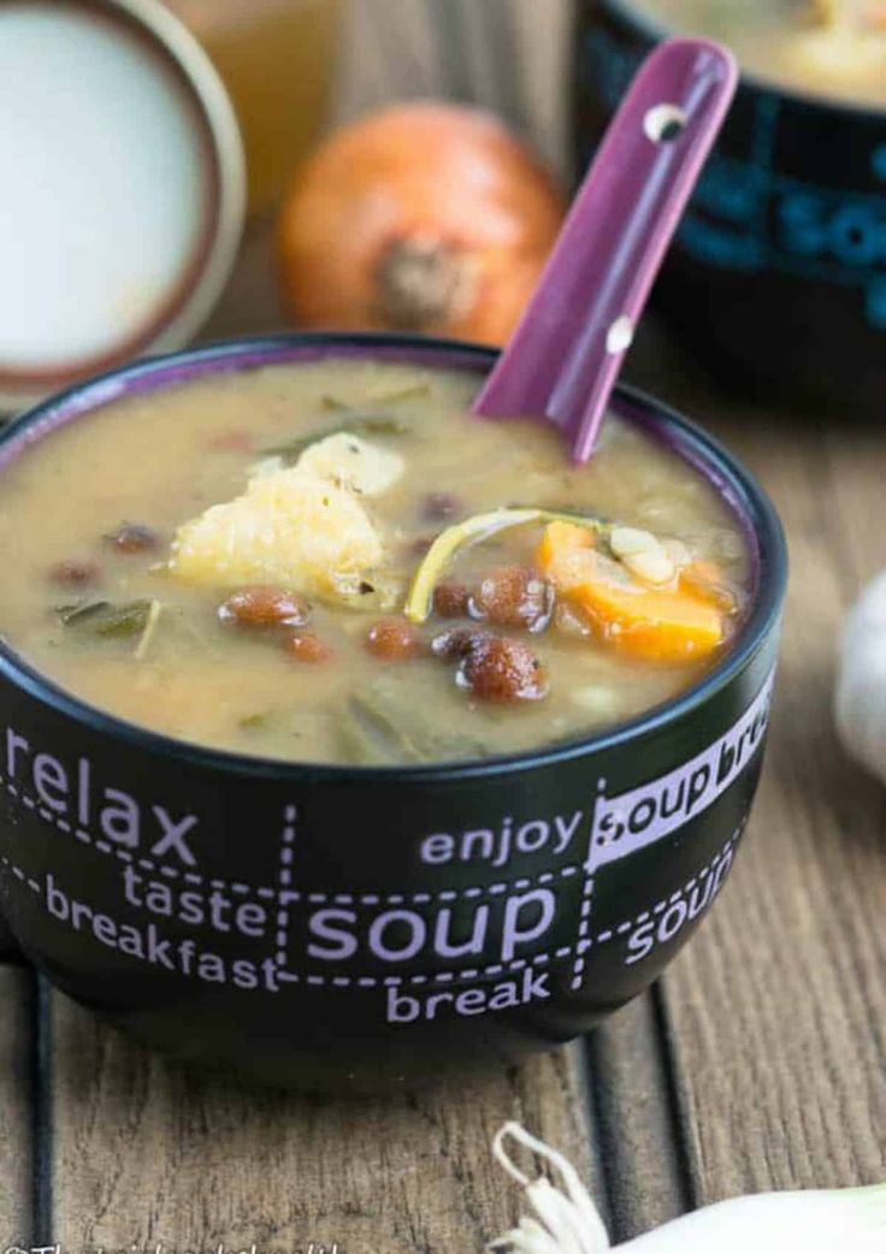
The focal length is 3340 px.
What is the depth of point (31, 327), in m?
0.677
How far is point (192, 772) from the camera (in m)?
0.452
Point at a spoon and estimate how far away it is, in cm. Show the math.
Position in the image: (613, 242)
Edge pixels: (537, 412), (703, 39)
Size in the image = sqrt((703 - 537)**2 + (412 - 39)**2) = 408 px
Real size ~ 6.7 cm
Depth = focal length * real size / size in the image = 3340 * 6.7 / 408 = 54.8 cm
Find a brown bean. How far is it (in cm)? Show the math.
Position in the image: (265, 607)
Edge pixels: (218, 607), (308, 609)
Size in the image = sqrt((308 - 218)**2 + (609 - 607)**2) = 90 px
Real size ~ 1.3 cm
Depth = focal length * real size / size in the image = 3340 * 1.3 / 90 = 48.2 cm
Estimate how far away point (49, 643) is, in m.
0.483
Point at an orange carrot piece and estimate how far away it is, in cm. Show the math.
Position in the image: (628, 603)
Edge pixels: (538, 550), (713, 651)
Size in the image = sqrt((713 - 538)**2 + (651 - 550)**2) = 202 px
Real size ~ 3.0 cm
Depth = focal length * real size / size in the image = 3340 * 3.0 / 202 = 49.6 cm
